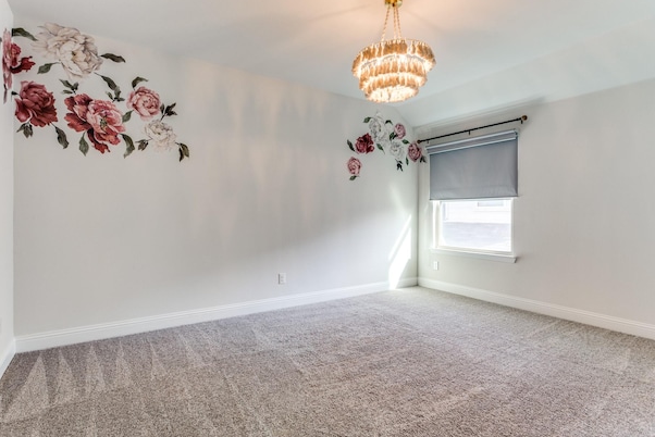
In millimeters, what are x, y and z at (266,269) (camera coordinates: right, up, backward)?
(-672, -551, -3711)

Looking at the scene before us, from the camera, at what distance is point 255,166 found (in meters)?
3.62

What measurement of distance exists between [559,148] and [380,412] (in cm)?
321

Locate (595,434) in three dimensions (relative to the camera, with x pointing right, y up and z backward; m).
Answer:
(1.32, -1.06, -1.70)

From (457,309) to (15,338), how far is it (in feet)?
13.1

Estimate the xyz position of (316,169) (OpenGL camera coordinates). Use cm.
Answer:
(-14, 59, -405)

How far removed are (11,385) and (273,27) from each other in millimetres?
3042

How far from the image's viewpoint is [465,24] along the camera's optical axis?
8.73 ft

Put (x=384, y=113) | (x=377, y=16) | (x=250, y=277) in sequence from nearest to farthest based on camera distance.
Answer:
(x=377, y=16)
(x=250, y=277)
(x=384, y=113)

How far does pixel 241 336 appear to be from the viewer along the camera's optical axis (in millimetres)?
2982

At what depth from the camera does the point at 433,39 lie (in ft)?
9.51

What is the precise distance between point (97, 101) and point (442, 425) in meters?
3.44

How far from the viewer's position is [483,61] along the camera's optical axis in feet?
10.8

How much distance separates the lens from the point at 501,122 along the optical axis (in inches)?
157

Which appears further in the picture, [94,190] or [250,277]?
[250,277]

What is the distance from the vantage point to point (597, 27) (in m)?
2.67

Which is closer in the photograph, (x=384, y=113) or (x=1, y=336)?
(x=1, y=336)

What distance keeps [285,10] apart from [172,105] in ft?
4.69

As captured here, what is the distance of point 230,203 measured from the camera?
11.4 feet

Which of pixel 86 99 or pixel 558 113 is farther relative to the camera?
pixel 558 113

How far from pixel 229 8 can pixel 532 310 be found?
4065mm

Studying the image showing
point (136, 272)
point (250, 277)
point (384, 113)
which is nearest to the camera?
point (136, 272)

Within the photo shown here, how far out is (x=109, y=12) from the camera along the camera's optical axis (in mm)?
2502
